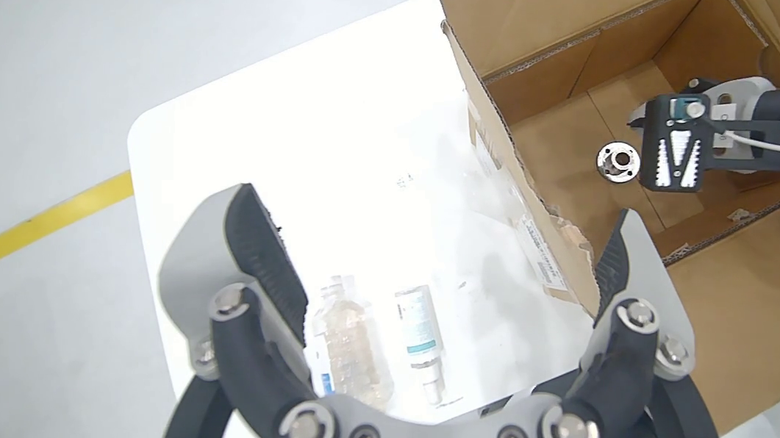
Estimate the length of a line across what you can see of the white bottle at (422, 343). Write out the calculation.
True size ≈ 14.5 cm
Edge pixels: (411, 288), (436, 405)
Apparent size = sqrt((436 - 411)^2 + (405 - 288)^2) = 120 px
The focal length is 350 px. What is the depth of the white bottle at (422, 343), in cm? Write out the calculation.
Distance = focal length * true size / apparent size = 350 * 14.5 / 120 = 42.3 cm
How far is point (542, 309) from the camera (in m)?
0.459
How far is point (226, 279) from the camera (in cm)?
8.9
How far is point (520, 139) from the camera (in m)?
0.498
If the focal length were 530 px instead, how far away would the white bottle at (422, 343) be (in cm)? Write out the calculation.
Distance = focal length * true size / apparent size = 530 * 14.5 / 120 = 64.0 cm
